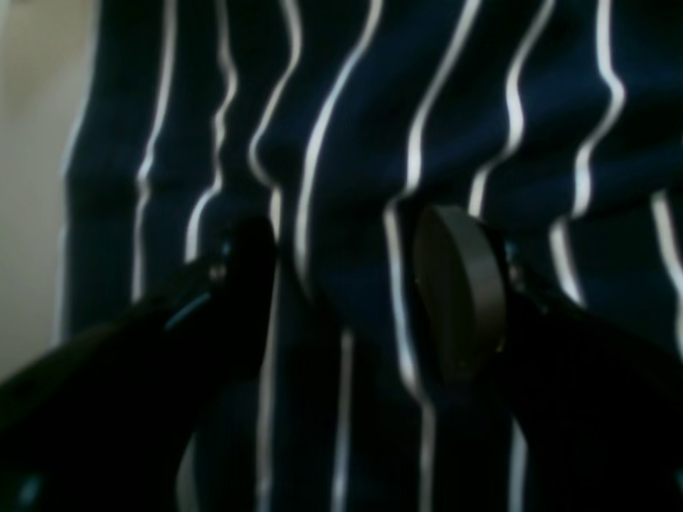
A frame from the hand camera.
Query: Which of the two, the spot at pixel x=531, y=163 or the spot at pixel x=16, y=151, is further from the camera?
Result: The spot at pixel x=16, y=151
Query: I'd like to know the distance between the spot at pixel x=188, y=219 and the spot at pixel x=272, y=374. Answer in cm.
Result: 6.1 centimeters
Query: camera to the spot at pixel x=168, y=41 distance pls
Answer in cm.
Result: 14.1 centimeters
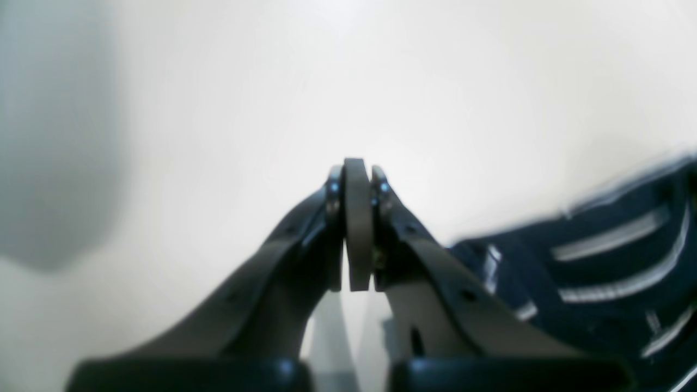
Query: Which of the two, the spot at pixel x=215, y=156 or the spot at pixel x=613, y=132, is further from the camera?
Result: The spot at pixel x=613, y=132
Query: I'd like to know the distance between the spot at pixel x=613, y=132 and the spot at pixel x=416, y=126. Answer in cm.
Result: 13.5 centimeters
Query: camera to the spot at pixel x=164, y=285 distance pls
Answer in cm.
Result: 15.1 centimeters
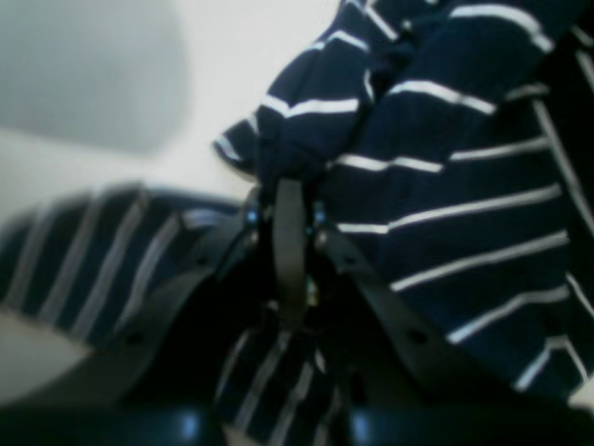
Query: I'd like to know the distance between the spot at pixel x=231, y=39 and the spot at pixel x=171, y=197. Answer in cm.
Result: 11.6 centimeters
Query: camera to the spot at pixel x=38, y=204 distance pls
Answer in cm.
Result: 23.8 centimeters
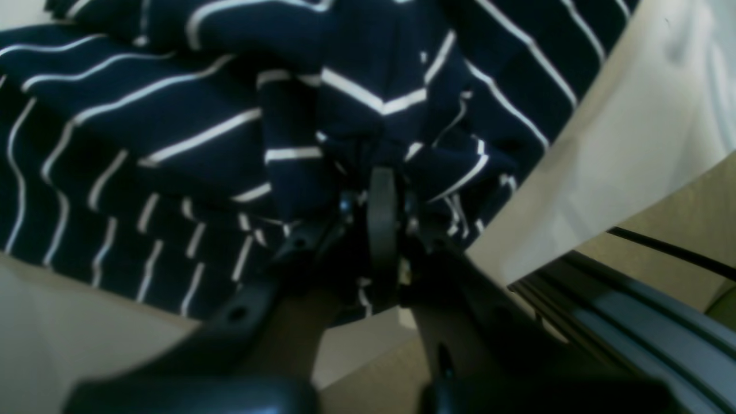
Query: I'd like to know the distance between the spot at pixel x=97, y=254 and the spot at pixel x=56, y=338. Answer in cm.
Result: 9.5 centimeters
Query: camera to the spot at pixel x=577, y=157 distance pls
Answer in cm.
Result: 17.6 centimeters
